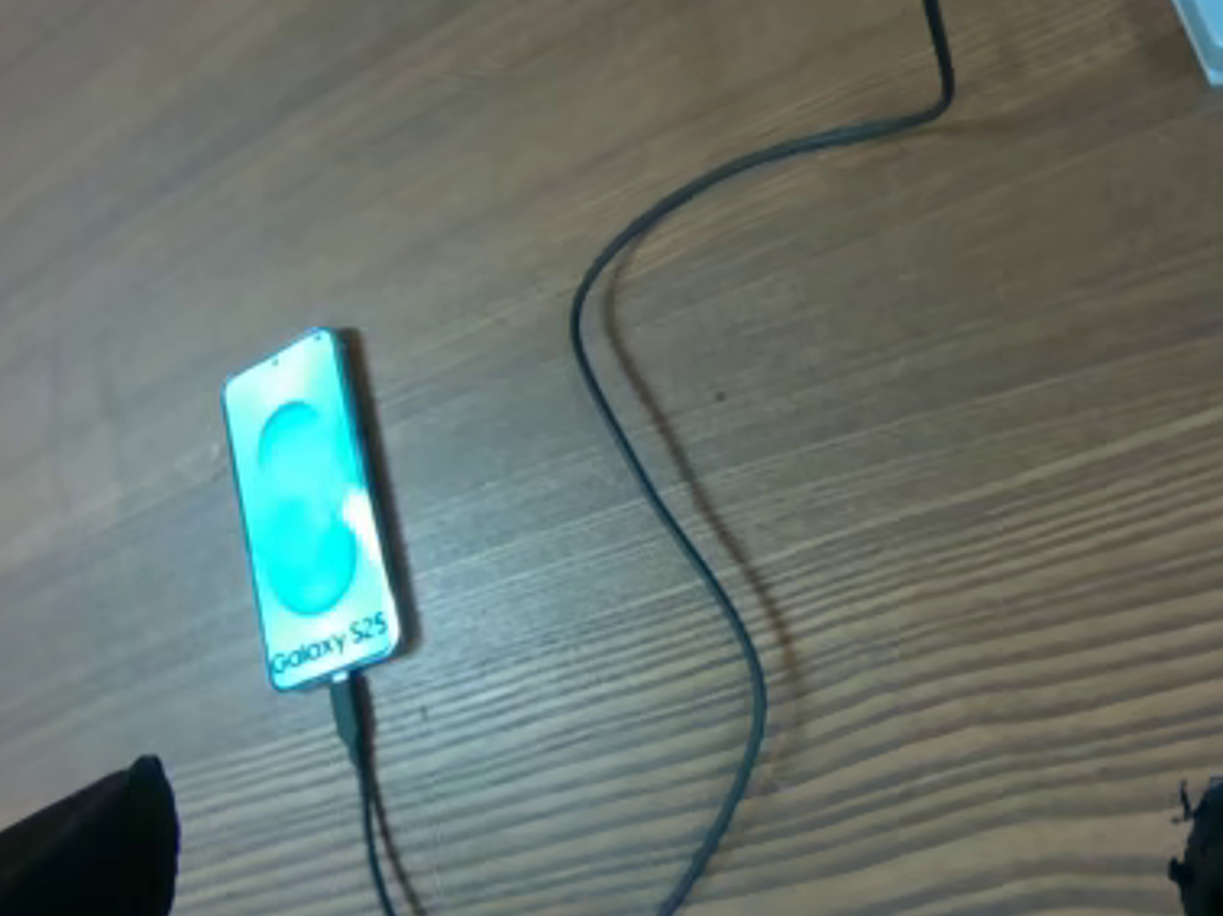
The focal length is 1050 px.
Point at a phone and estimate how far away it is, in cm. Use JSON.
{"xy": [292, 409], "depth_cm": 45.2}
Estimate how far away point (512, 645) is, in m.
0.398
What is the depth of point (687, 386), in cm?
38.6
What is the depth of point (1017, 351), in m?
0.339
